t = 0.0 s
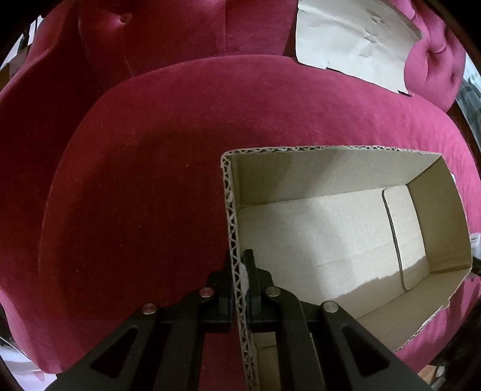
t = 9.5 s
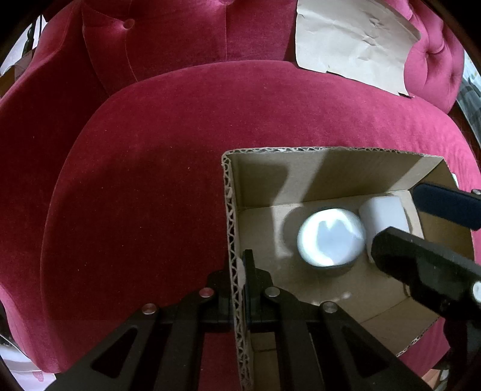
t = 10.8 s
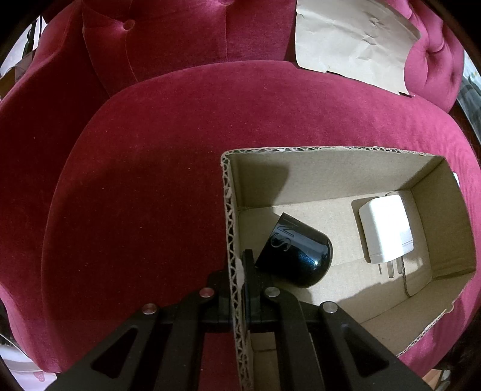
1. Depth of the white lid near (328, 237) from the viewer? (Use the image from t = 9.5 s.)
~5.0 inches
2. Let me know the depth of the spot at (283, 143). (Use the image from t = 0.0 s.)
~6.4 inches
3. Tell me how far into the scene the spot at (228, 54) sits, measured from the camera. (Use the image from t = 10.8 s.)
~9.8 inches
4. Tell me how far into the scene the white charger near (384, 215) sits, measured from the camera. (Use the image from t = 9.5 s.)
~4.3 inches
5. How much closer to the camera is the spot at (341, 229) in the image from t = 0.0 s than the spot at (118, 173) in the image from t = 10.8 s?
1.2 inches
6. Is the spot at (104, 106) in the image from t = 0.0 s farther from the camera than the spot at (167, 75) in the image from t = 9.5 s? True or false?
false
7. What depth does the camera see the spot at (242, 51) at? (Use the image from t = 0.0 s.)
~9.4 inches
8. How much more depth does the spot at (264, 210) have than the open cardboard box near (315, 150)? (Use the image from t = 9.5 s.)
~2.2 inches
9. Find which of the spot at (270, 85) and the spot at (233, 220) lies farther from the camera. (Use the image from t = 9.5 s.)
the spot at (270, 85)
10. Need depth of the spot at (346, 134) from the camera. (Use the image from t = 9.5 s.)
~6.9 inches
